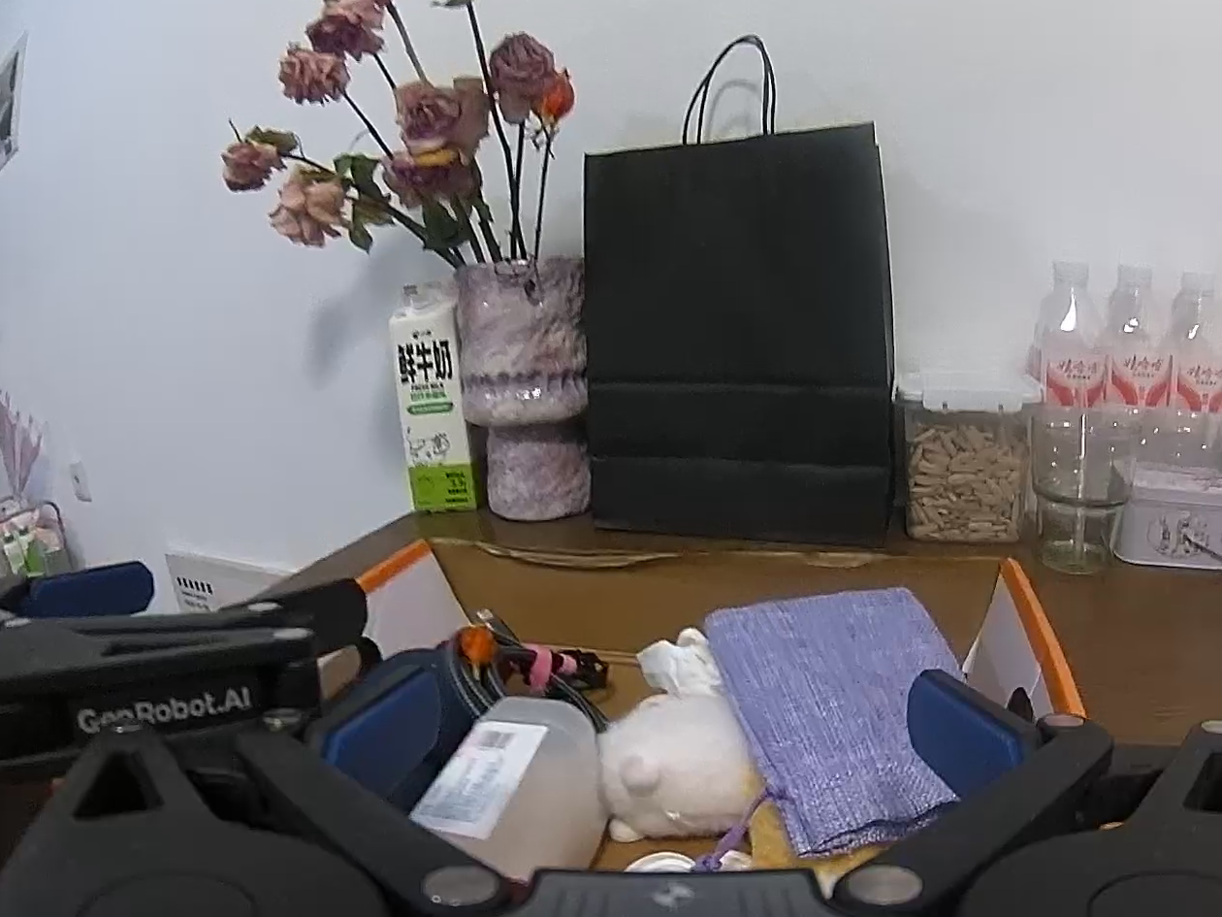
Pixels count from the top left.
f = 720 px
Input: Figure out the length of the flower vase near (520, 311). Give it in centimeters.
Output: about 24cm
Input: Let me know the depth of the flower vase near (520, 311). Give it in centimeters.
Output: about 61cm
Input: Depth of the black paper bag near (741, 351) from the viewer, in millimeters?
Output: about 564mm
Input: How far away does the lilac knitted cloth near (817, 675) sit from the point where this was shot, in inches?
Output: about 10in
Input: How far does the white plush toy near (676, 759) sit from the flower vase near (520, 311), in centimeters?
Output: about 46cm
